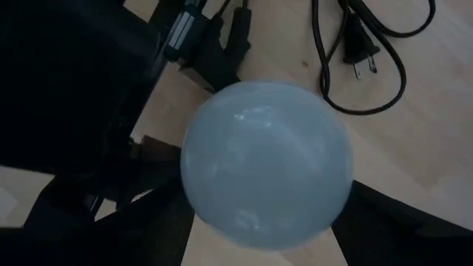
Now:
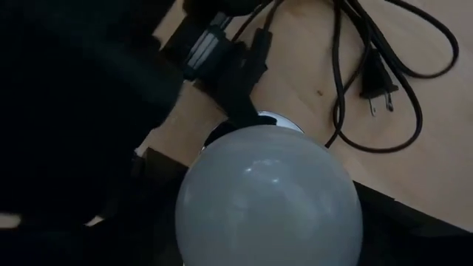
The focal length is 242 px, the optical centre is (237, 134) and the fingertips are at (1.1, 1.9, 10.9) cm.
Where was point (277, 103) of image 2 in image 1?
[264, 78]
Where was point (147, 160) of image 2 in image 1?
[144, 147]
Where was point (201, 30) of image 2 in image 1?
[177, 11]
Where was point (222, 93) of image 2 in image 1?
[206, 68]
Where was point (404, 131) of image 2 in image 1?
[389, 91]
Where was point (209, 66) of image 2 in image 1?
[190, 43]
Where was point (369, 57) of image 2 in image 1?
[348, 21]
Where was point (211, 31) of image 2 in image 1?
[186, 10]
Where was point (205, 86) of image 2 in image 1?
[189, 64]
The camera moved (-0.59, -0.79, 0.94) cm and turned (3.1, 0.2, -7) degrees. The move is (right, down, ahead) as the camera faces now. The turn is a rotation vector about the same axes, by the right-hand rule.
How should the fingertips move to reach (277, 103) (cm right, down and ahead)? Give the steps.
Same point in image 1: (264, 78)
Lens distortion: small
With the camera's turn undone = (264, 78) rotated by (-3.1, -0.2, 7) degrees = (269, 95)
Parallax in x = 269 - 277 = -8 px, too small to triangulate
Depth by eye ≈ 21.4 cm
Right of the camera = (x - centre x) * depth / focal length = (277 - 237) * 21.4 / 242 = 3.5 cm
Down from the camera = (y - centre y) * depth / focal length = (103 - 134) * 21.4 / 242 = -2.7 cm
From the fingertips = (right, down, depth) - fingertips = (3.5, -2.7, 21.4) - (1.1, 1.9, 10.9) = (2.4, -4.6, 10.5) cm
If I closed now, would that point be between the fingertips? no
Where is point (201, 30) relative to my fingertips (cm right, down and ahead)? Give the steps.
Same point in image 1: (177, 11)
Lens distortion: small
With the camera's turn undone = (177, 11) rotated by (-3.1, -0.2, 7) degrees = (192, 21)
Parallax in x = 192 - 201 = -9 px, too small to triangulate
Depth by eye ≈ 11.8 cm
Right of the camera = (x - centre x) * depth / focal length = (201 - 237) * 11.8 / 242 = -1.8 cm
Down from the camera = (y - centre y) * depth / focal length = (30 - 134) * 11.8 / 242 = -5.1 cm
From the fingertips = (right, down, depth) - fingertips = (-1.8, -5.1, 11.8) - (1.1, 1.9, 10.9) = (-2.9, -7.0, 0.9) cm
If I closed now, would that point be between the fingertips? no
